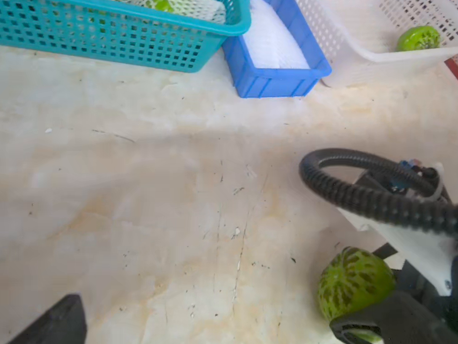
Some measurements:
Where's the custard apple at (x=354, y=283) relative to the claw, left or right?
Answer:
Right, no doubt.
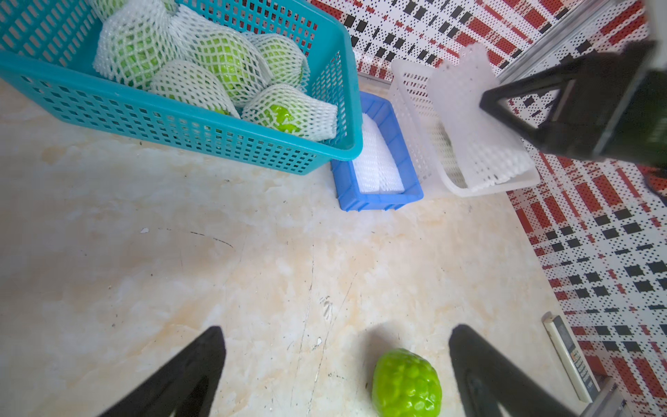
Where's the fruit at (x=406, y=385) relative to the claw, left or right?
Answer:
Right, no doubt.
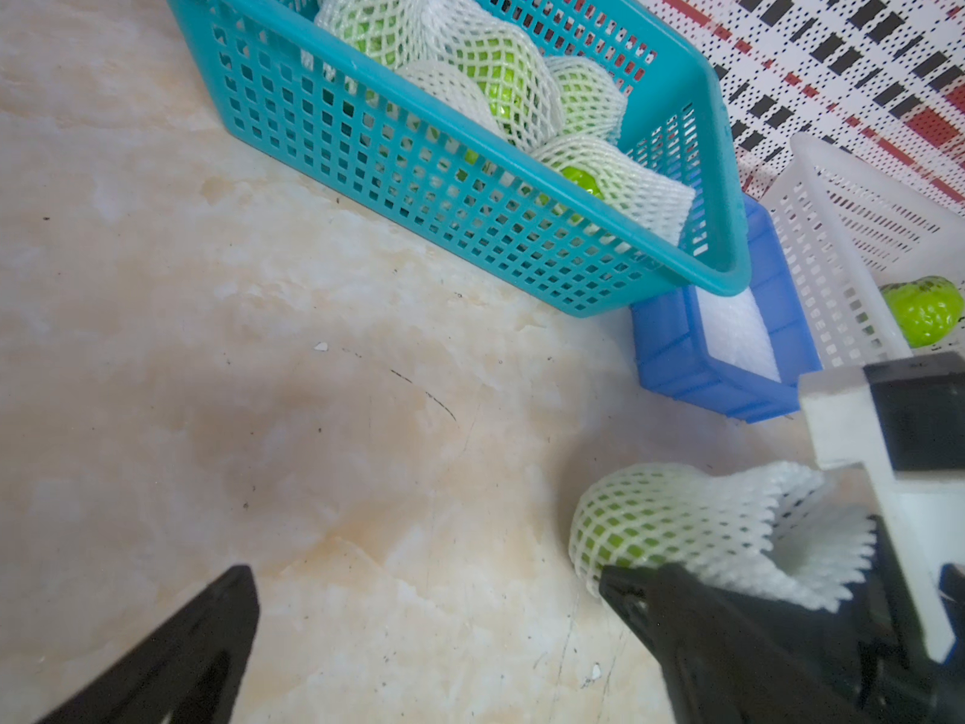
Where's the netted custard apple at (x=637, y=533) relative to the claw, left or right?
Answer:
Right, no doubt.
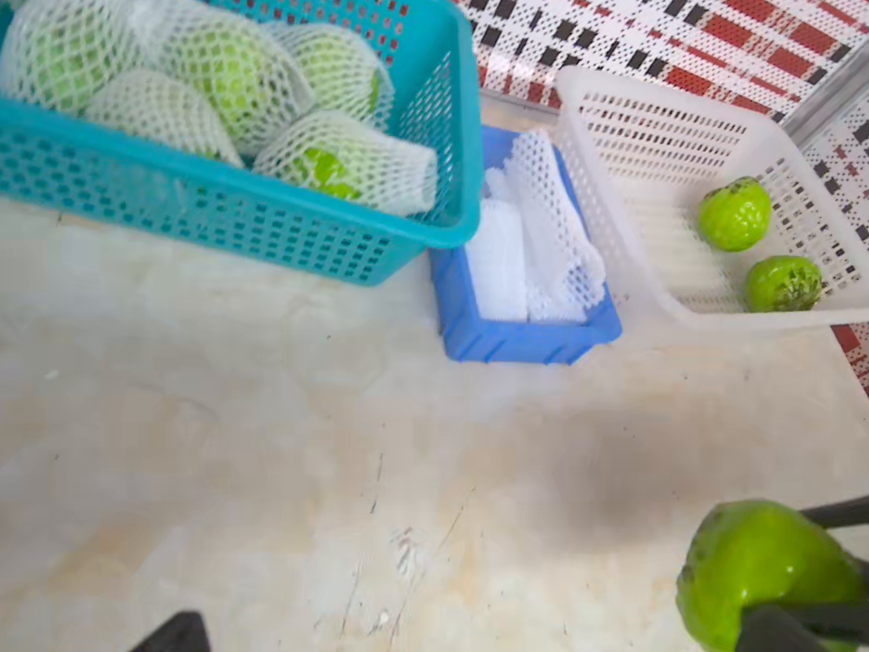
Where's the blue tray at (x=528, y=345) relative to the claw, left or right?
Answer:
Right, no doubt.
